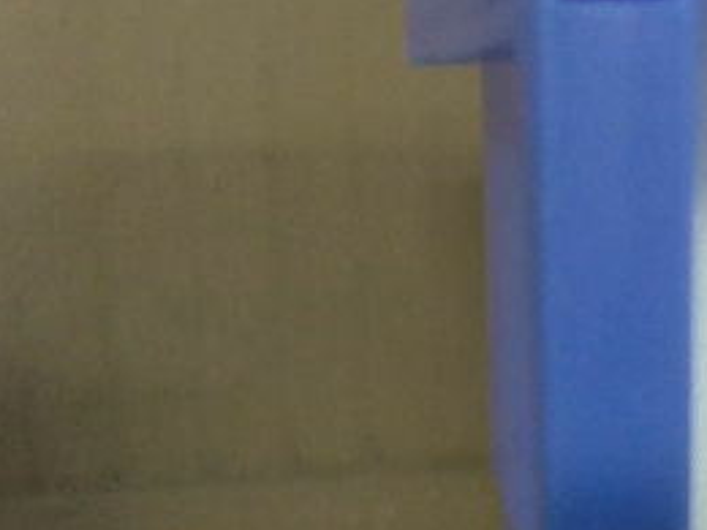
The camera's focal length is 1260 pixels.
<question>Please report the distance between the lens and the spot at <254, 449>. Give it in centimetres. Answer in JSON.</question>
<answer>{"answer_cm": 31.3}</answer>
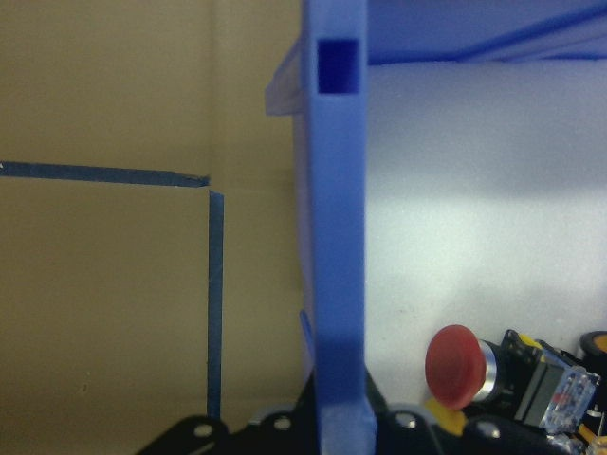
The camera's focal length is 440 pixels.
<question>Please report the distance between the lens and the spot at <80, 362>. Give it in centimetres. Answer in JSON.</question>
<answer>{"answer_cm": 32.3}</answer>
